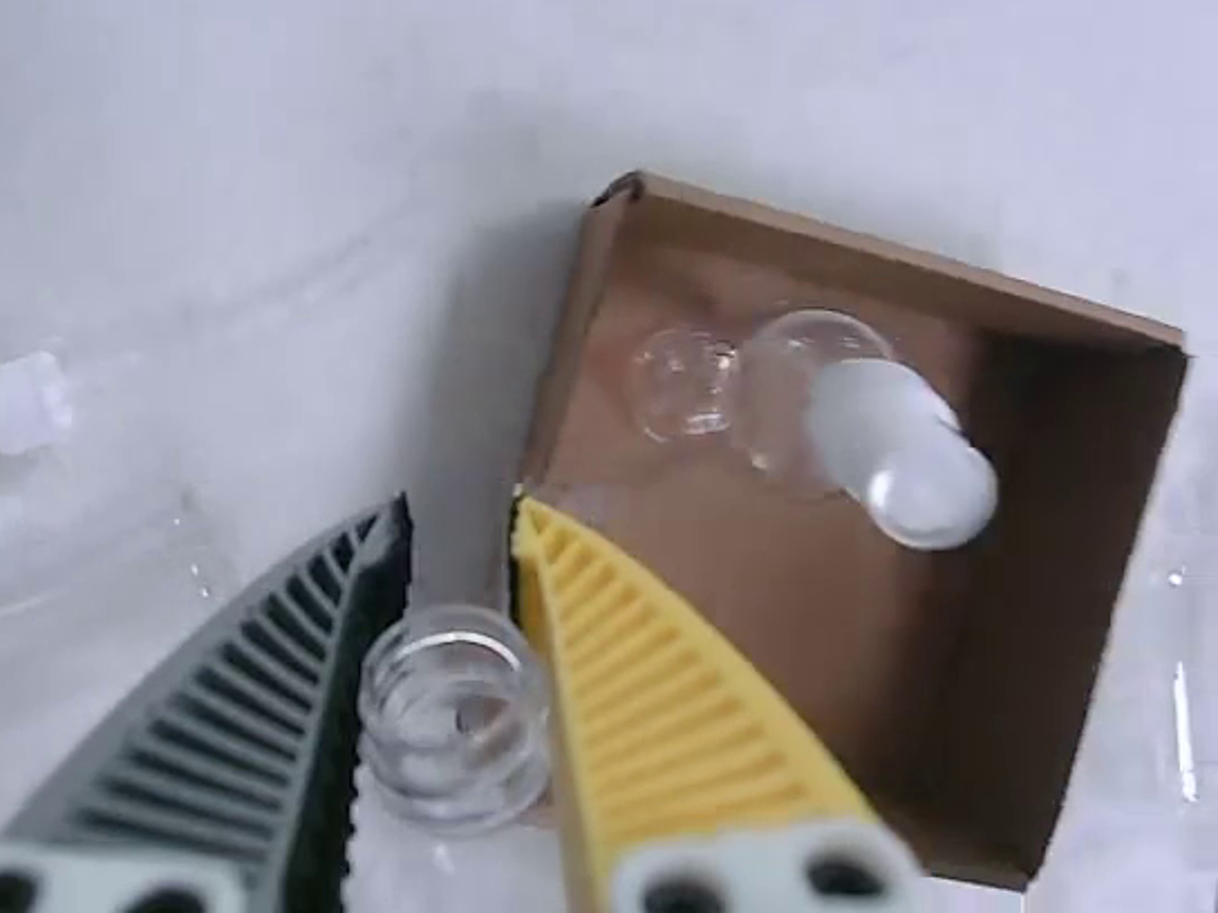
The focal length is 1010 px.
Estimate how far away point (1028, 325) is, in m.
0.28
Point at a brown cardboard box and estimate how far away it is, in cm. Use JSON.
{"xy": [941, 667], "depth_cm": 31.2}
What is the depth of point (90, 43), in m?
0.27
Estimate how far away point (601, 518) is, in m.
0.30
